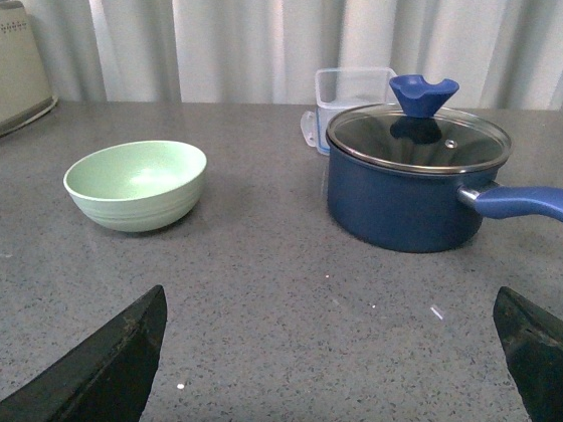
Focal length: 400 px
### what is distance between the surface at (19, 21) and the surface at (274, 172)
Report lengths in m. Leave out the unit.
0.528

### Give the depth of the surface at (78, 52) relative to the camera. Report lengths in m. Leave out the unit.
0.769

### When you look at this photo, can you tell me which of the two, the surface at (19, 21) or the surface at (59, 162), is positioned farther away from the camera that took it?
surface at (19, 21)

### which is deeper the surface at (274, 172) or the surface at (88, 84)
surface at (88, 84)

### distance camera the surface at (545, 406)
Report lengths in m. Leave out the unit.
0.082

